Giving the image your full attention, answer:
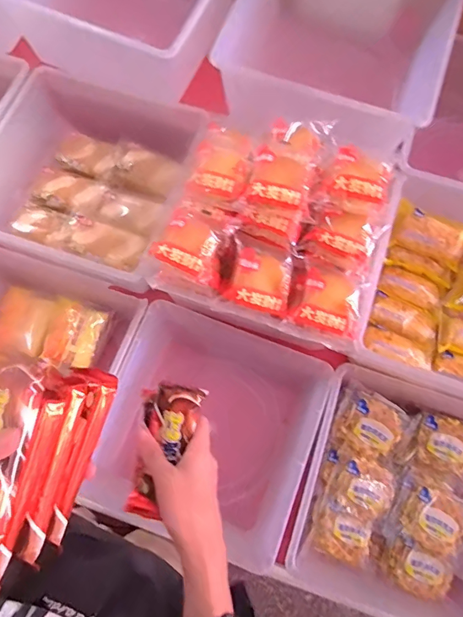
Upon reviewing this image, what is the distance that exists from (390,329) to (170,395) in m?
0.385

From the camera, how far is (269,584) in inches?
51.81

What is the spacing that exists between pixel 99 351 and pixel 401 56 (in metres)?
0.724

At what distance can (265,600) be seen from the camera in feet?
4.306

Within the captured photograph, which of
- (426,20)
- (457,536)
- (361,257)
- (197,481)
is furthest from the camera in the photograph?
(426,20)

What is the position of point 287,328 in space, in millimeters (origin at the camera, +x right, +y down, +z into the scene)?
(73, 26, 570)

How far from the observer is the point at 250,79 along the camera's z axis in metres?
0.580

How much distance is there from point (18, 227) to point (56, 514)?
49.3 cm

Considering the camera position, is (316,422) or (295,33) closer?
(316,422)

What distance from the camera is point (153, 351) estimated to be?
30.97 inches

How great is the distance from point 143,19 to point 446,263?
0.713 meters

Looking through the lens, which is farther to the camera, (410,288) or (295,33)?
(295,33)

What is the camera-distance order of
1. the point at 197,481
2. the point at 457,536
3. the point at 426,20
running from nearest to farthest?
the point at 197,481
the point at 457,536
the point at 426,20

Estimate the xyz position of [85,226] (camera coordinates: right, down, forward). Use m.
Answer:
(-0.228, -0.127, 0.677)

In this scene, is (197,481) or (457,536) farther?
(457,536)

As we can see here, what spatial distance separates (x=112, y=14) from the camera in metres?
0.829

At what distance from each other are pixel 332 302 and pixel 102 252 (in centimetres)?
36.1

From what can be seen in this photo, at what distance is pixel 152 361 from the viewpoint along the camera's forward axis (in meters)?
0.790

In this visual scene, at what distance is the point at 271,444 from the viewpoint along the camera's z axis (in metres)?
0.724

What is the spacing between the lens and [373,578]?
0.653 metres

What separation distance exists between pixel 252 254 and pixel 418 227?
0.287 metres

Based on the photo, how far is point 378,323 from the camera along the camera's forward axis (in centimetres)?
67.9

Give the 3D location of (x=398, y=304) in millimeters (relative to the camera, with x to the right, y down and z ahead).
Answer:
(265, -6, 690)
